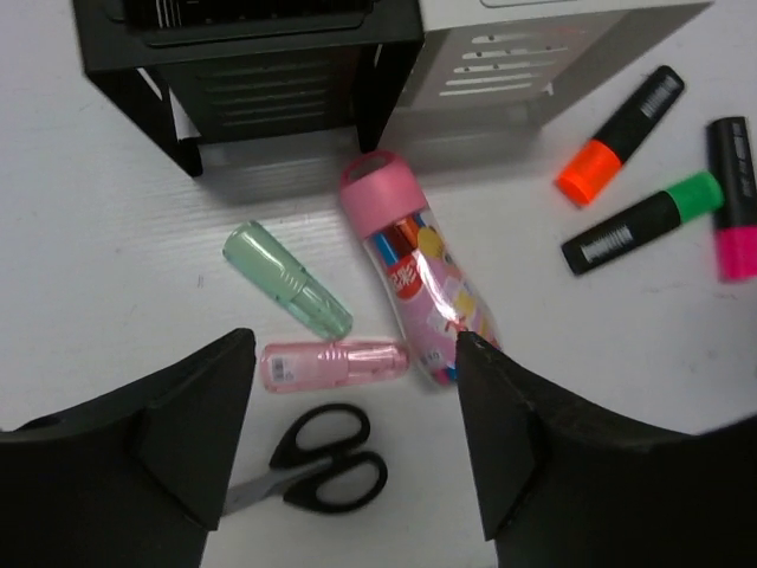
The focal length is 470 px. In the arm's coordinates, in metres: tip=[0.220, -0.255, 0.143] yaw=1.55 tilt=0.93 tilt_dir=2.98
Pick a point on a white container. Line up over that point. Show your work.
White container: at (556, 40)
Where the gripper would land: (324, 325)
Offset right in the picture ~ 0.087 m
Offset up in the picture ~ 0.120 m
Picture right, in the arm's axes = (cos(yaw), sin(yaw)) = (cos(1.55), sin(1.55)) = (0.021, 1.000)
Picture up, in the arm's axes = (-sin(yaw), cos(yaw)) = (-1.000, 0.021)
Move = offset right * picture right + offset up * picture up = 0.087 * (0.021, 1.000) + 0.120 * (-1.000, 0.021) = (-0.118, 0.090) m
Goal = tip + move = (0.220, -0.255) + (-0.118, 0.090) = (0.102, -0.165) m
Length of the move = sqrt((-0.118)**2 + 0.090**2) = 0.148 m
Lined up before the move (within 0.02 m)? 0.148 >= 0.02, so no
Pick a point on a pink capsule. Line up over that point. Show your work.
Pink capsule: at (334, 363)
Where the gripper would land: (324, 325)
Offset right in the picture ~ 0.006 m
Offset up in the picture ~ -0.023 m
Picture right, in the arm's axes = (cos(yaw), sin(yaw)) = (cos(1.55), sin(1.55)) = (0.021, 1.000)
Picture up, in the arm's axes = (-sin(yaw), cos(yaw)) = (-1.000, 0.021)
Move = offset right * picture right + offset up * picture up = 0.006 * (0.021, 1.000) + (-0.023) * (-1.000, 0.021) = (0.023, 0.006) m
Goal = tip + move = (0.220, -0.255) + (0.023, 0.006) = (0.243, -0.249) m
Length of the move = sqrt(0.023**2 + 0.006**2) = 0.024 m
Lined up before the move (within 0.02 m)? 0.024 >= 0.02, so no
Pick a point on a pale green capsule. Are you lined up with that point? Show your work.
Pale green capsule: at (286, 281)
Where the gripper would land: (324, 325)
Offset right in the picture ~ -0.021 m
Offset up in the picture ~ 0.025 m
Picture right, in the arm's axes = (cos(yaw), sin(yaw)) = (cos(1.55), sin(1.55)) = (0.021, 1.000)
Picture up, in the arm's axes = (-sin(yaw), cos(yaw)) = (-1.000, 0.021)
Move = offset right * picture right + offset up * picture up = -0.021 * (0.021, 1.000) + 0.025 * (-1.000, 0.021) = (-0.025, -0.020) m
Goal = tip + move = (0.220, -0.255) + (-0.025, -0.020) = (0.195, -0.275) m
Length of the move = sqrt((-0.025)**2 + (-0.020)**2) = 0.032 m
Lined up (within 0.02 m)? 0.032 >= 0.02, so no
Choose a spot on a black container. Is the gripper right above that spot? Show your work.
Black container: at (254, 60)
Where the gripper would land: (324, 325)
Offset right in the picture ~ -0.032 m
Offset up in the picture ~ 0.093 m
Picture right, in the arm's axes = (cos(yaw), sin(yaw)) = (cos(1.55), sin(1.55)) = (0.021, 1.000)
Picture up, in the arm's axes = (-sin(yaw), cos(yaw)) = (-1.000, 0.021)
Move = offset right * picture right + offset up * picture up = -0.032 * (0.021, 1.000) + 0.093 * (-1.000, 0.021) = (-0.094, -0.030) m
Goal = tip + move = (0.220, -0.255) + (-0.094, -0.030) = (0.126, -0.285) m
Length of the move = sqrt((-0.094)**2 + (-0.030)**2) = 0.099 m
Lined up (within 0.02 m)? 0.099 >= 0.02, so no
